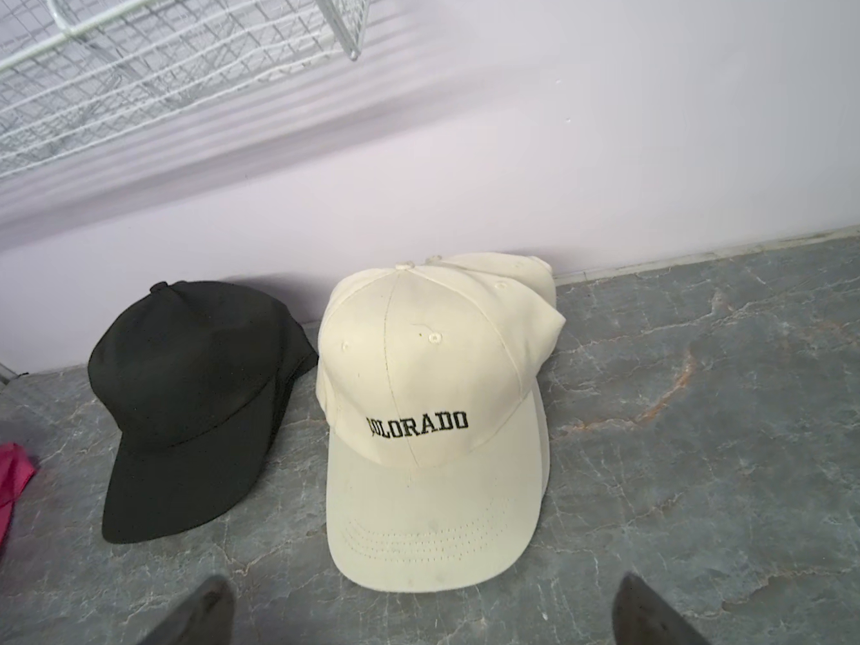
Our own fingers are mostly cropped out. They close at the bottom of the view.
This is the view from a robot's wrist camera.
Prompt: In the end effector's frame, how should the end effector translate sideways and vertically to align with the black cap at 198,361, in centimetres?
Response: left: 19.1 centimetres, then down: 8.0 centimetres

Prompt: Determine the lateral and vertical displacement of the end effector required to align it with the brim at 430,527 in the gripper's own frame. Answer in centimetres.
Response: right: 0.7 centimetres, then down: 14.5 centimetres

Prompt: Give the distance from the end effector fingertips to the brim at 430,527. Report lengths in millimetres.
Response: 215 millimetres

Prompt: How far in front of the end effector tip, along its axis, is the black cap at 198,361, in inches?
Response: 10.5 inches

